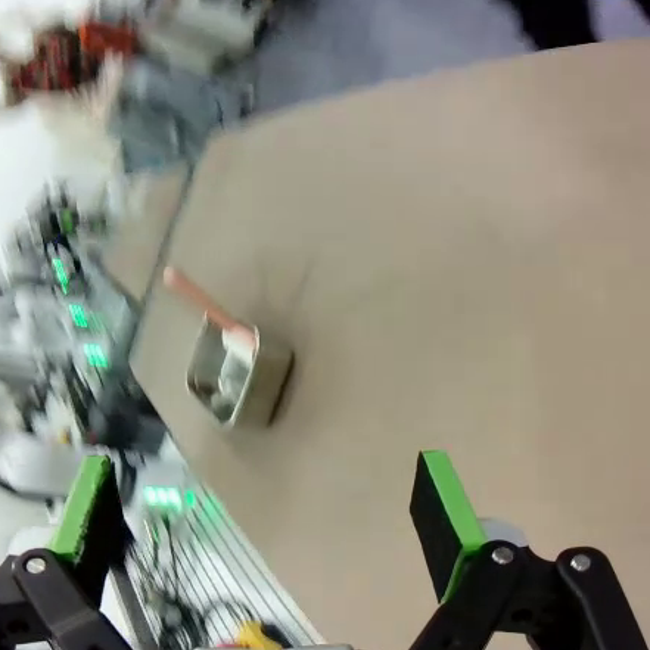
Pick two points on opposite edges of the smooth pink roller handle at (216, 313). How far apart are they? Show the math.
True size ≈ 13.8 cm
Endpoints: (164, 271), (256, 345)
Size in pixels = √((256 - 164)² + (345 - 271)²) = 118 px
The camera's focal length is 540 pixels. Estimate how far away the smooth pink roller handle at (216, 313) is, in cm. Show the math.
Distance from the camera = focal length · true size / size in pixels = 540 · 13.8 / 118 = 63.2 cm
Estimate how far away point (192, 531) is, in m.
1.04
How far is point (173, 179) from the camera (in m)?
2.13
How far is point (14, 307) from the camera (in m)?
2.03
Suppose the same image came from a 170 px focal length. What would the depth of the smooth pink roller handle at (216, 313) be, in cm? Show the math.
Distance from the camera = focal length · true size / size in pixels = 170 · 13.8 / 118 = 19.9 cm
